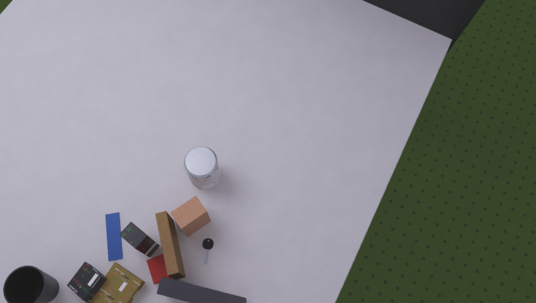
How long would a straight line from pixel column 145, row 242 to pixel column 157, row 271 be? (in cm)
10.5
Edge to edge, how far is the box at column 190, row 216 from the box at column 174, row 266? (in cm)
0.7
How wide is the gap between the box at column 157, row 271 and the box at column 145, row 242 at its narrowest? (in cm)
0.6
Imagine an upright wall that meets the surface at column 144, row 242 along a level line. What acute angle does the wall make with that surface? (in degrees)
1
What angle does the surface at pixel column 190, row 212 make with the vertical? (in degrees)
90
